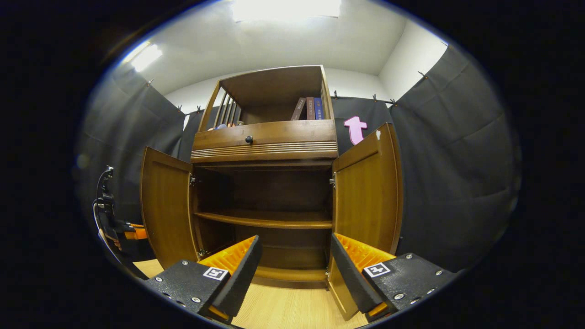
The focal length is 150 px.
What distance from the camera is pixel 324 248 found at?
74.4 cm

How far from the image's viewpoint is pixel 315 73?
2.065 feet

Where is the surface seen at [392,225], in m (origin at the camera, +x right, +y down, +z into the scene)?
(0.129, 0.085, 0.146)

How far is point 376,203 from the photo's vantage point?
19.5cm

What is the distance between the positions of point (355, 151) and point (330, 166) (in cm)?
22.7

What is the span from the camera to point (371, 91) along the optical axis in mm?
1693

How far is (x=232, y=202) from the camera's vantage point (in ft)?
2.838

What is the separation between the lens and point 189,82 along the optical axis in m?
1.949

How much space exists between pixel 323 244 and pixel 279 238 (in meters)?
0.277

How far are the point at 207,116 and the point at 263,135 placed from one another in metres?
0.377

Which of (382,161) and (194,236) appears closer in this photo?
(382,161)

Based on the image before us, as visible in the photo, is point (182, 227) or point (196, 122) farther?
point (196, 122)

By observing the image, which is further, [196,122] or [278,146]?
[196,122]

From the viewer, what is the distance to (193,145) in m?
0.509

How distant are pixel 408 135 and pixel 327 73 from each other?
178.2 cm

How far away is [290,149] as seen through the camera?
45.5cm

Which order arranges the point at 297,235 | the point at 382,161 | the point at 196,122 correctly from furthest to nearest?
the point at 196,122 > the point at 297,235 > the point at 382,161

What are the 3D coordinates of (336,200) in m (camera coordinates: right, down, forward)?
(0.130, 0.112, 0.418)

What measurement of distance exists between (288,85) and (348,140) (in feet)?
1.999

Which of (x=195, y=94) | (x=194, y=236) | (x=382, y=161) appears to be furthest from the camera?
(x=195, y=94)

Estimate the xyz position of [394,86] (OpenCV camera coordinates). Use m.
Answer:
(1.461, -1.339, 1.424)

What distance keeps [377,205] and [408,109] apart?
1244mm

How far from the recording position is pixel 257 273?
470 millimetres
